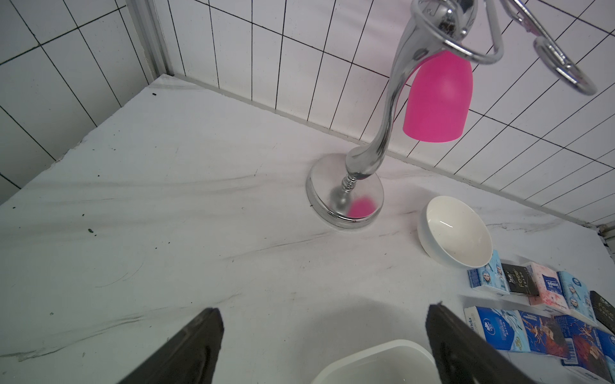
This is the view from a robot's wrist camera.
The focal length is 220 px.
left or right the small white bowl seen at 453,234: Right.
the chrome stand seen at 342,184 from gripper fingertips: 30 centimetres.
TCP to the small white bowl seen at 453,234 along tool axis: 26 centimetres.
